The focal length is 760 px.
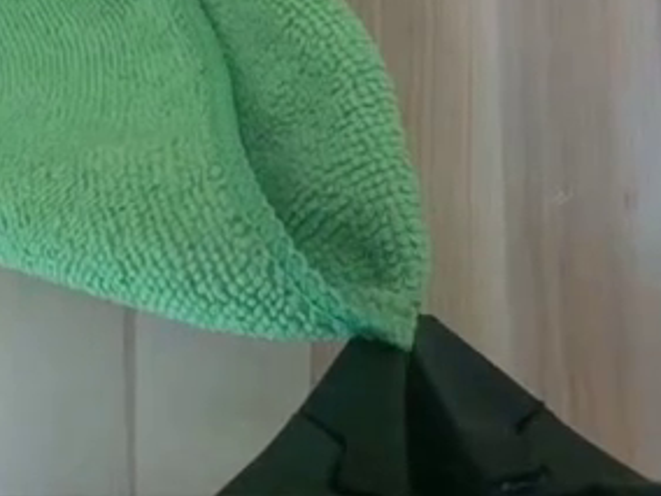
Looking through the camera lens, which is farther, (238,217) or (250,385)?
(250,385)

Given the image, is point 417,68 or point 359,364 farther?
point 417,68

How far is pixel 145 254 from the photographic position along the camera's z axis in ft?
0.467

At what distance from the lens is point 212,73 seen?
0.508 feet

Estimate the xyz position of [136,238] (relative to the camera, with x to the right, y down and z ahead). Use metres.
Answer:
(-0.037, -0.002, 0.144)

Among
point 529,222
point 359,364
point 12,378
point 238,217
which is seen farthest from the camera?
point 12,378

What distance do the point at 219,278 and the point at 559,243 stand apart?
0.071 meters

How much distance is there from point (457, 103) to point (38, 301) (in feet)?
0.372

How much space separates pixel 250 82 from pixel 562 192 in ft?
0.223

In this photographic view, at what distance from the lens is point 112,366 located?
0.184m

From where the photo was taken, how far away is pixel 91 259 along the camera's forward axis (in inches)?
5.86

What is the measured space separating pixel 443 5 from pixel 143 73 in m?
0.067

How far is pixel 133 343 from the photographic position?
18.2cm

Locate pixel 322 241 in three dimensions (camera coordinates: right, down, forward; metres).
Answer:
(-0.002, -0.001, 0.134)

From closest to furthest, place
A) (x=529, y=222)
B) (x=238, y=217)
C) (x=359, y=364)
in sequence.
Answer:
(x=359, y=364), (x=238, y=217), (x=529, y=222)

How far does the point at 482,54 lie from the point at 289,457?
0.392 ft

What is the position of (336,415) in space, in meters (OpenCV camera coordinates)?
(0.001, 0.016, 0.074)

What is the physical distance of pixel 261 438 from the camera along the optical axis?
173 millimetres

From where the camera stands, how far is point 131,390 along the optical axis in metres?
0.182

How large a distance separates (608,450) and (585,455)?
0.313ft

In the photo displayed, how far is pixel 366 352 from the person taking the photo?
92 millimetres

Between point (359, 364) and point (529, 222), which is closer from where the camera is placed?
point (359, 364)

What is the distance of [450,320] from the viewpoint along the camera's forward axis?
16.3cm
